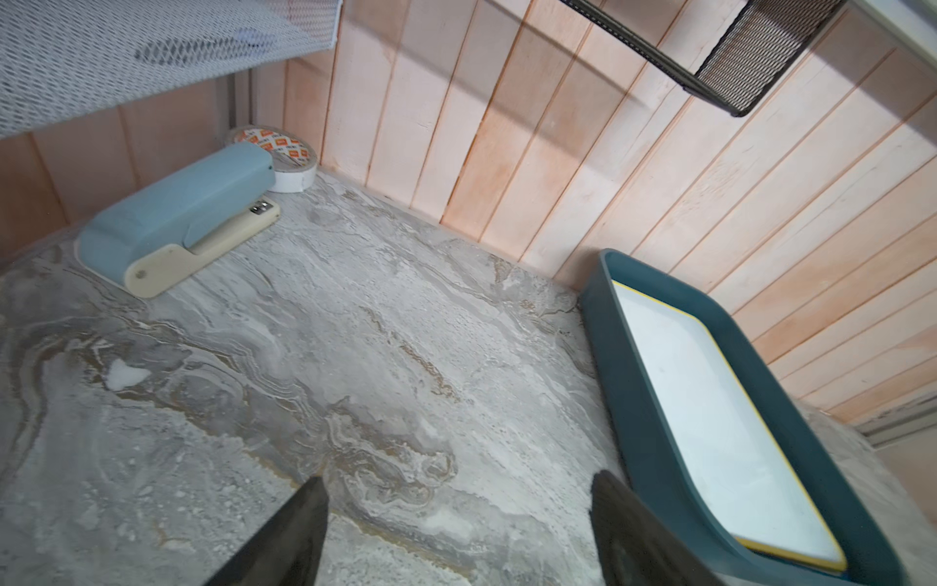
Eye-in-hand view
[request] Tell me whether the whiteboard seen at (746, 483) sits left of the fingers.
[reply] no
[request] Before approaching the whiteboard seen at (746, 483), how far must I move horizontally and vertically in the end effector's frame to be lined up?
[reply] The alignment correction needed for the whiteboard seen at (746, 483) in the gripper frame is 0.301 m right and 0.227 m down.
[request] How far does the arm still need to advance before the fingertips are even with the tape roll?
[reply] The tape roll lies ahead of the gripper tips, along the gripper axis, by 0.357 m.
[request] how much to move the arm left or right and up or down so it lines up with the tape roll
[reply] Relative to where the gripper currently aims, the tape roll lies 0.196 m left and 0.055 m up.
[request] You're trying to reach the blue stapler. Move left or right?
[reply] In this image, the blue stapler sits on the gripper's left.
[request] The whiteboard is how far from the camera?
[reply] The range from the camera to the whiteboard is 0.343 m.
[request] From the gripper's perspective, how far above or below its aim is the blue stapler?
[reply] The vertical component of the blue stapler's offset from the gripper axis, in the wrist image, is 0.028 m up.
